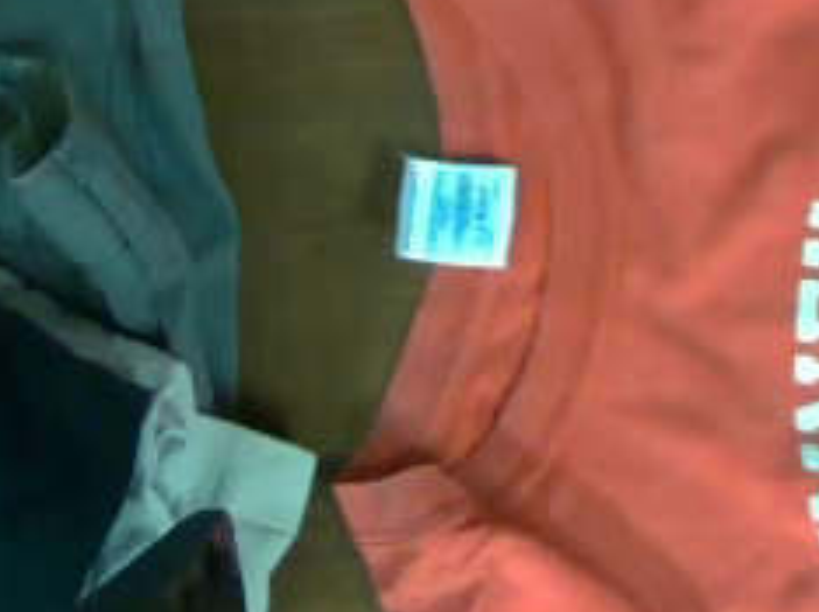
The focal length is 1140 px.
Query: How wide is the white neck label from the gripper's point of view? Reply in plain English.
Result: Somewhere near 1.5 inches.
